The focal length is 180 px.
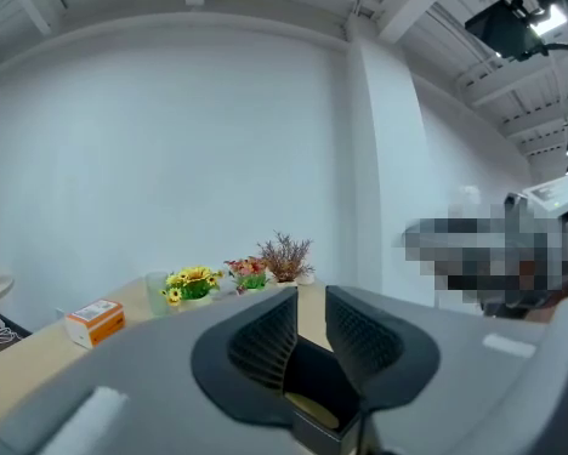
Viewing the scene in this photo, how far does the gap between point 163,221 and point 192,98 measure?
2.509ft

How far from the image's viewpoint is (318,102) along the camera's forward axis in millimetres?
1080

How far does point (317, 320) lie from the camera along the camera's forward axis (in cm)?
57.4

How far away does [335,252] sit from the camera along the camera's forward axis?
1.08m

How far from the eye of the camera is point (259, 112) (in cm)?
101.5

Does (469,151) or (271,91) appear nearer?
(271,91)

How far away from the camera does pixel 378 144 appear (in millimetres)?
891

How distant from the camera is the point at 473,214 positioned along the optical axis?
0.86m

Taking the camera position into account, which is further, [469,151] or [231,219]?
[469,151]

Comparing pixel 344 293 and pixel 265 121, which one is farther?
pixel 265 121

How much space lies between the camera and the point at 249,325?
0.254ft

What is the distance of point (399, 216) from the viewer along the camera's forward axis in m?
0.89

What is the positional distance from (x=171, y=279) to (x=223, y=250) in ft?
1.44

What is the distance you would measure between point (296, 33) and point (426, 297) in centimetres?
221.5

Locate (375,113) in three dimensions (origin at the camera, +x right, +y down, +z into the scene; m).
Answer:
(0.553, -0.699, 0.900)

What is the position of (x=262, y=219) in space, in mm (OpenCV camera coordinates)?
(-118, -46, 1022)

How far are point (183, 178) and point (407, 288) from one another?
1.40 meters
